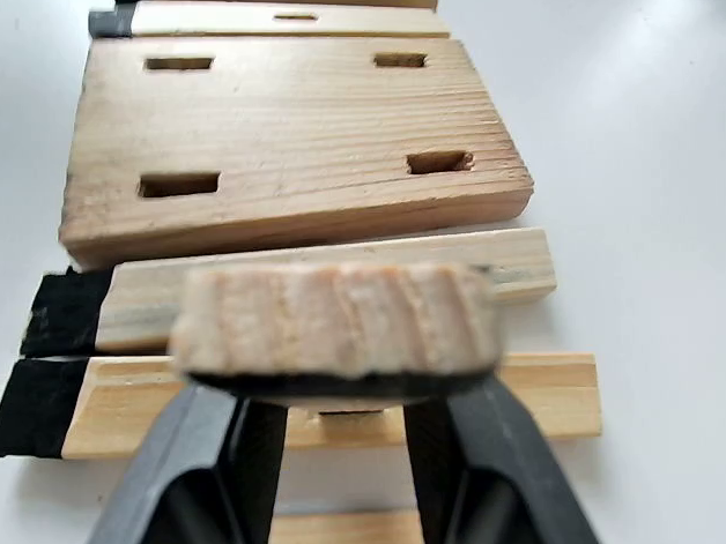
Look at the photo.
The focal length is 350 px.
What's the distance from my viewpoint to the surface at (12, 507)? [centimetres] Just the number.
10.8
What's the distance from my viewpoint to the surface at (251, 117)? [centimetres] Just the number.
17.8
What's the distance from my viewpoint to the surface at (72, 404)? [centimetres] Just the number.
11.4
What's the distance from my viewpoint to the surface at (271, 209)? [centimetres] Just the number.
15.1
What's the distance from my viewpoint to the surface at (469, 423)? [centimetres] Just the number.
6.1
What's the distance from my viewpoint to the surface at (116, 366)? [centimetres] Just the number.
11.9
